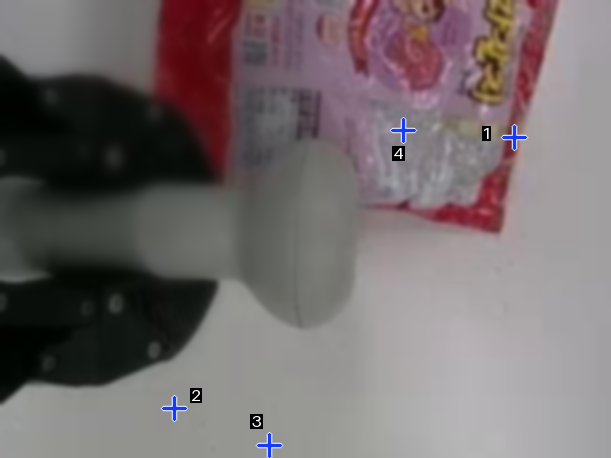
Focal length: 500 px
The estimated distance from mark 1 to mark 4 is 9 cm.
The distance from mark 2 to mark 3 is 6 cm.
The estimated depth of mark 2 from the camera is 29 cm.
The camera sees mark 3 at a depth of 30 cm.
